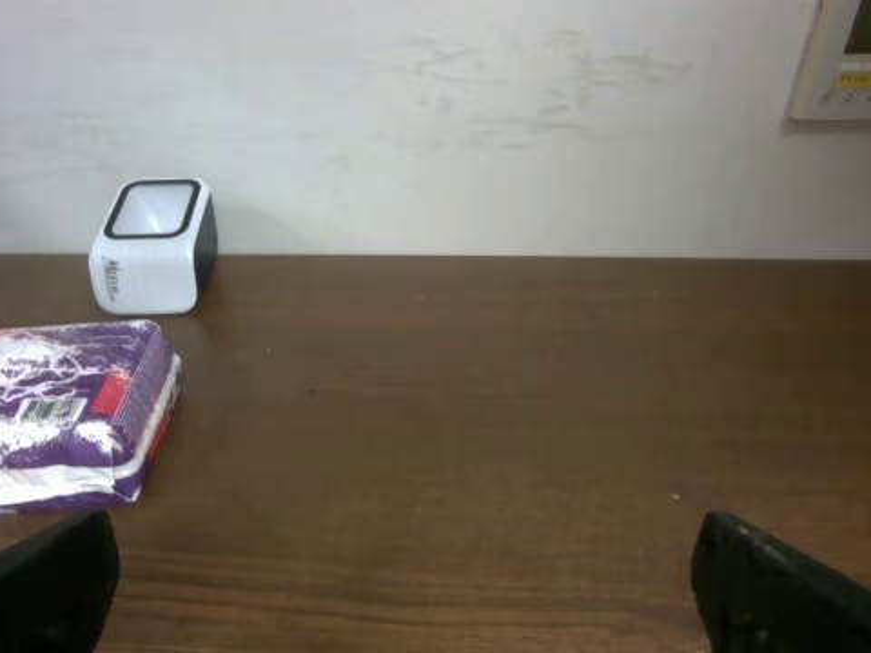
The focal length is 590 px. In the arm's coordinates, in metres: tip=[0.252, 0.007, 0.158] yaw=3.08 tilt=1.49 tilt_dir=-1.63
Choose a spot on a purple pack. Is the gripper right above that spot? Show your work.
Purple pack: pixel (29, 432)
Going straight down, the gripper lands: below the picture
Error right in the picture: about -0.194 m
Error up in the picture: about 0.167 m
Picture right, in the arm's axes = (cos(yaw), sin(yaw)) = (cos(3.08), sin(3.08)) = (-0.998, 0.062)
Picture up, in the arm's axes = (-sin(yaw), cos(yaw)) = (-0.062, -0.998)
Move = error right * picture right + error up * picture up = -0.194 * (-0.998, 0.062) + 0.167 * (-0.062, -0.998) = (0.183, -0.179) m
Goal = tip + move = (0.252, 0.007) + (0.183, -0.179) = (0.435, -0.172) m
Length of the move = sqrt(0.183^2 + (-0.179)^2) = 0.256 m
Lined up (within 0.02 m)? 0.256 >= 0.02, so no
